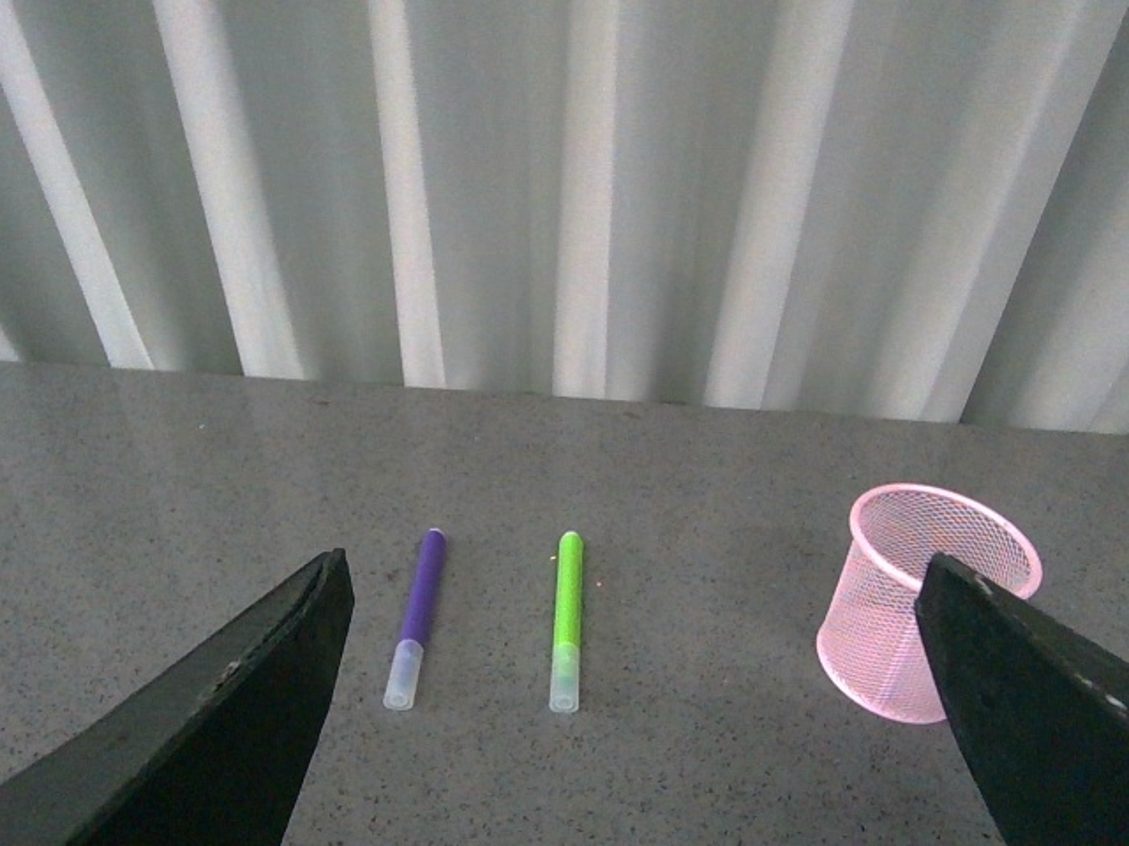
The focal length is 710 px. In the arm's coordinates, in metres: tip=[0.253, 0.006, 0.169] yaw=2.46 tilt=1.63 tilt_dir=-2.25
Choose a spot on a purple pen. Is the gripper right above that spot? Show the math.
Purple pen: pixel (413, 615)
Where the gripper would land: below the picture
Offset right in the picture ≈ -0.091 m
Offset up in the picture ≈ 0.247 m
Picture right, in the arm's axes = (cos(yaw), sin(yaw)) = (cos(2.46), sin(2.46)) = (-0.777, 0.630)
Picture up, in the arm's axes = (-sin(yaw), cos(yaw)) = (-0.630, -0.777)
Move = offset right × picture right + offset up × picture up = -0.091 × (-0.777, 0.630) + 0.247 × (-0.630, -0.777) = (-0.085, -0.249) m
New position = tip + move = (0.253, 0.006) + (-0.085, -0.249) = (0.168, -0.243) m
Distance to move = √((-0.085)² + (-0.249)²) = 0.263 m
Lined up (within 0.02 m)? 0.263 ≥ 0.02, so no
